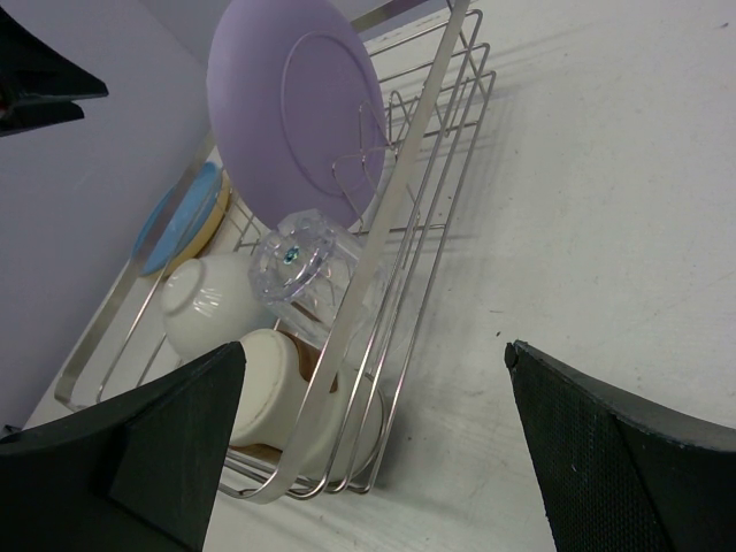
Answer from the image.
Question: How far off is the white bowl at pixel [211, 309] from whoever took this picture?
Answer: 371 millimetres

Question: Does the purple plate at pixel [292, 77] appear on the right-hand side relative to the gripper? Write 1 for yes and 0 for no.
Answer: 0

Question: In which direction and by how much should the end effector translate sideways to align with the white bowl at pixel [211, 309]?
Answer: left by 136 millimetres

Question: Forward gap along the approach axis between gripper tips and the purple plate at pixel [292, 77]?
Answer: 226 millimetres

